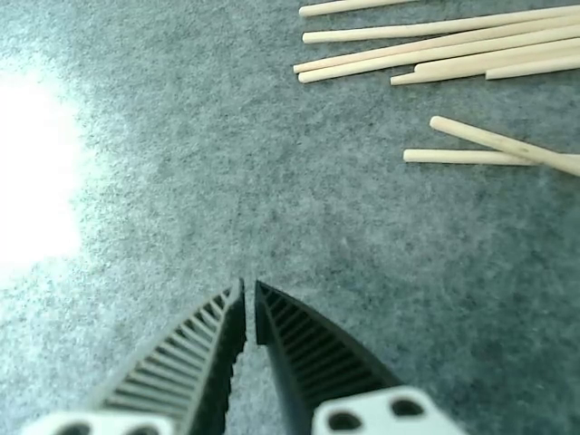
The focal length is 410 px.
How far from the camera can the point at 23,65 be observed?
0.310 meters

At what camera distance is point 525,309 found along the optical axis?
147mm

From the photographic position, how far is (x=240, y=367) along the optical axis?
0.167m

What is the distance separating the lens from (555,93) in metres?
0.176

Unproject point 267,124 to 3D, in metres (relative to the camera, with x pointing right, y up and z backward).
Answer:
(-0.011, 0.050, -0.216)

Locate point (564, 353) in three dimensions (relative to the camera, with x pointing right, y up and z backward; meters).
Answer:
(0.093, -0.046, -0.138)

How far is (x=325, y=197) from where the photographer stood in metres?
0.188

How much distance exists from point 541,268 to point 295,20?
185 mm

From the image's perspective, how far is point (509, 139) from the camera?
166mm

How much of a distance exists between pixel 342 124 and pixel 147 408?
157mm

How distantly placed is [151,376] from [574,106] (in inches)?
7.42

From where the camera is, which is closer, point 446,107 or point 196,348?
point 196,348

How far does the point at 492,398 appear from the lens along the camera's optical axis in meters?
0.139

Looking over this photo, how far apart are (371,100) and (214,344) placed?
5.87 inches

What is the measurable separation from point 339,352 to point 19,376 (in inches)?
7.13

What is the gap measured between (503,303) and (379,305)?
1.74 inches

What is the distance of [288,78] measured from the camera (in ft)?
0.736

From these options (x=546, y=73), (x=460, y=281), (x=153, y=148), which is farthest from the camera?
(x=153, y=148)

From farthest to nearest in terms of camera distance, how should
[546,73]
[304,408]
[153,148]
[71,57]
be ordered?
[71,57] → [153,148] → [546,73] → [304,408]

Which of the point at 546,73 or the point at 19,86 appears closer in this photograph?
the point at 546,73

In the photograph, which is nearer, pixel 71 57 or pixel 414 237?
pixel 414 237

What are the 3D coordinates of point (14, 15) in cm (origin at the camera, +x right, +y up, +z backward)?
(-23.4, 17.4, -34.8)

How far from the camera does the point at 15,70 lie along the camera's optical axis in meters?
0.311
